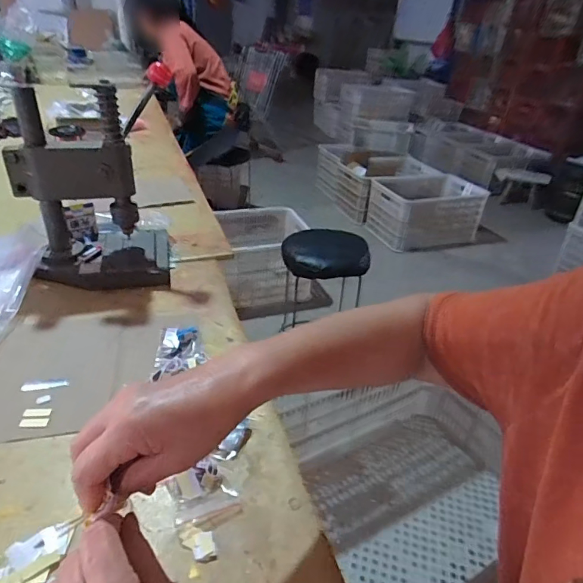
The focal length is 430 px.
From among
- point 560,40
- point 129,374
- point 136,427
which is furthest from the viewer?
point 560,40

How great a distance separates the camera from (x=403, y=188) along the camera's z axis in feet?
7.236

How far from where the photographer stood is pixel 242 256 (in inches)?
73.78

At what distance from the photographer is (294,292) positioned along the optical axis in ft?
6.611

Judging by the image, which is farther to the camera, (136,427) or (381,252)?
(381,252)

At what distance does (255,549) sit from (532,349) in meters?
0.288

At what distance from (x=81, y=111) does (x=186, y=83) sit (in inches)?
23.77

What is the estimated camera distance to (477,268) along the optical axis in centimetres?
212.9

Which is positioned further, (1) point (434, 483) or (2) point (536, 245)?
(2) point (536, 245)

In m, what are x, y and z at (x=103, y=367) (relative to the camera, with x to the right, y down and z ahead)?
(-0.246, 0.099, 0.568)

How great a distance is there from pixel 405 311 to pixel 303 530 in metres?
0.225

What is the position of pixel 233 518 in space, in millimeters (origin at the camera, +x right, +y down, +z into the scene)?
(-55, 213, 408)

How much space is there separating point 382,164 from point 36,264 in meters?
2.122

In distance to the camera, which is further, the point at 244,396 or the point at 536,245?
the point at 536,245

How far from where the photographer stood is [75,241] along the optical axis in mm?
774

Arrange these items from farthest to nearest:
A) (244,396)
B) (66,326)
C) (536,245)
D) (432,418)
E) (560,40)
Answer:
(536,245) → (560,40) → (432,418) → (66,326) → (244,396)

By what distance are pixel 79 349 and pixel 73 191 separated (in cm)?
25.9

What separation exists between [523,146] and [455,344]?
6.775 feet

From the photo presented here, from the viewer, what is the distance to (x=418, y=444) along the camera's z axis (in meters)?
0.954

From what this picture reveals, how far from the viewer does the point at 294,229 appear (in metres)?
2.125

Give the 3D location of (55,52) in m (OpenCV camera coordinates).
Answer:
(-1.267, -1.283, 2.333)

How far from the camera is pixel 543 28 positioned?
157.1cm

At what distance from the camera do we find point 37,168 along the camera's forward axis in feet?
2.135
